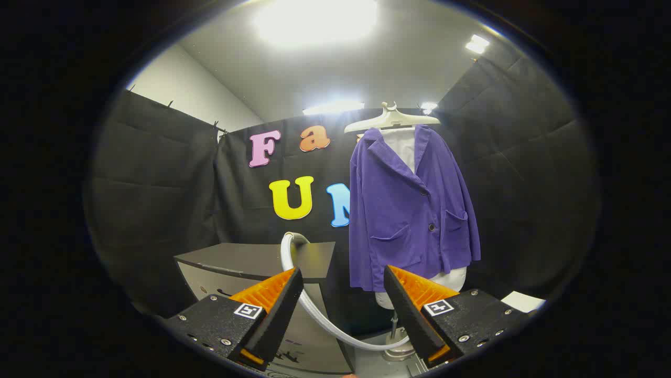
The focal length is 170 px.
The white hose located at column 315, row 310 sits 230 mm from the camera.
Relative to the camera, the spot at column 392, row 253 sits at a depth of 466 mm.
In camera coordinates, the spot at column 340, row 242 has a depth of 1044 mm.
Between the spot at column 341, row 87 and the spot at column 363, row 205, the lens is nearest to the spot at column 363, row 205.
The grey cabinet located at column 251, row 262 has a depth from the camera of 400 mm.
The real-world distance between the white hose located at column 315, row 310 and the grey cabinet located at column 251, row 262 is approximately 265 mm.
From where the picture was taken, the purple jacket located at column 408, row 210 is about 487 mm away.
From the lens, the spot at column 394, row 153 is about 518 mm away.
